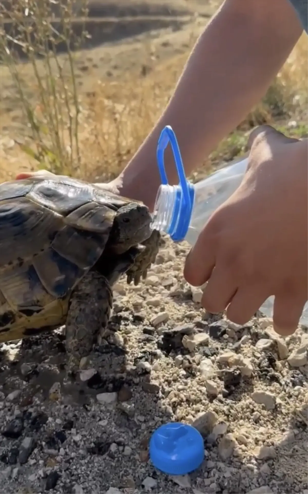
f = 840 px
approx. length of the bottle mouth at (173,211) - 1.6 inches
